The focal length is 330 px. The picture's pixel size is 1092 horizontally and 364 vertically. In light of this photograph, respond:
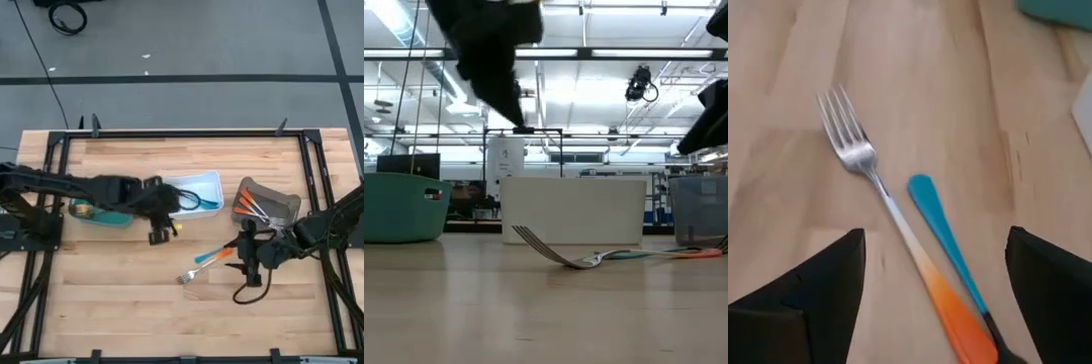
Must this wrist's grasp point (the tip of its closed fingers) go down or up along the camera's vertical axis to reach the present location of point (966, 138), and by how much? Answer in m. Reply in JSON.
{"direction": "up", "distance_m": 0.052}

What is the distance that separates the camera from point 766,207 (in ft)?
0.678

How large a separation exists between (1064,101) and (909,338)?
9.15 inches

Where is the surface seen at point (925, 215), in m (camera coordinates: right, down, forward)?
(0.010, 0.022, 0.212)

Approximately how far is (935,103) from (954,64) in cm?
5.5

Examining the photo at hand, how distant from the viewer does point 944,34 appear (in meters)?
0.319

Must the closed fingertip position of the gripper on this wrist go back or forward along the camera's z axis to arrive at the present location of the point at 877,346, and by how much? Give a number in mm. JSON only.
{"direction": "forward", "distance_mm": 62}

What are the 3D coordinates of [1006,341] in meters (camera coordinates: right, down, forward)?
(0.053, 0.087, 0.178)

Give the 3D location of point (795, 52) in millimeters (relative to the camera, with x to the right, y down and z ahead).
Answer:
(-100, -112, 285)

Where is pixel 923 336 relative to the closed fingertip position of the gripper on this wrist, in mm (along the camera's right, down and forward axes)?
(-3, 64, 67)

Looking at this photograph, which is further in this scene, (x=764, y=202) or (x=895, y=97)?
(x=895, y=97)

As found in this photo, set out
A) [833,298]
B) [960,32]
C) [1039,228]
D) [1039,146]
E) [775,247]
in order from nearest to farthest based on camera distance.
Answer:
[833,298] → [775,247] → [1039,228] → [1039,146] → [960,32]

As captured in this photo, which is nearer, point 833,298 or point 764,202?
point 833,298

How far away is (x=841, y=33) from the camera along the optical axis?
0.306 m

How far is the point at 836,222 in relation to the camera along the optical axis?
0.206 metres

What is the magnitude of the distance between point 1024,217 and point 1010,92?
0.121m

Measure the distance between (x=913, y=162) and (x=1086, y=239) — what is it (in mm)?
127

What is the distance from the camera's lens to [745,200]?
208mm

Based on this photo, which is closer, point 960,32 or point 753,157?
point 753,157

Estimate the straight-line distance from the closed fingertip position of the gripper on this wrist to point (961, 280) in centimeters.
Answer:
9.4

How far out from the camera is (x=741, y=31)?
29.5 centimetres

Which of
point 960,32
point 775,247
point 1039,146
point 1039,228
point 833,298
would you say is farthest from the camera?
point 960,32

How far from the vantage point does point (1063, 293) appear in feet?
0.244

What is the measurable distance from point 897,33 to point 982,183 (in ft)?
0.576

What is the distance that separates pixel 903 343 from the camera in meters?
0.173

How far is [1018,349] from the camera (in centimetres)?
17.7

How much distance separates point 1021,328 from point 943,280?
0.051 metres
